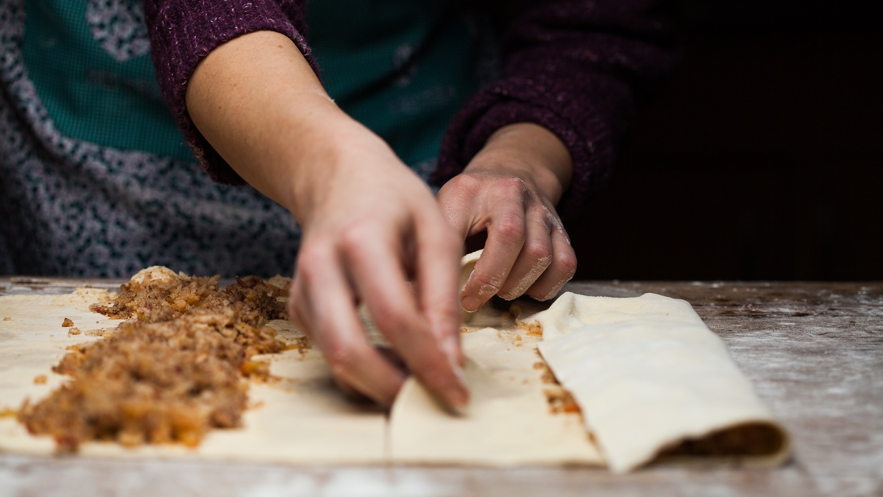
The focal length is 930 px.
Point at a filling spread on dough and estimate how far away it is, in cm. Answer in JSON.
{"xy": [163, 363], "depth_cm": 59.9}
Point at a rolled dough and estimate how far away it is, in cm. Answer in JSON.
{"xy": [649, 377], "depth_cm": 60.5}
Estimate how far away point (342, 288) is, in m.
0.551
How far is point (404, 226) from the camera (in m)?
0.565
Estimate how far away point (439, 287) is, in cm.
56.0
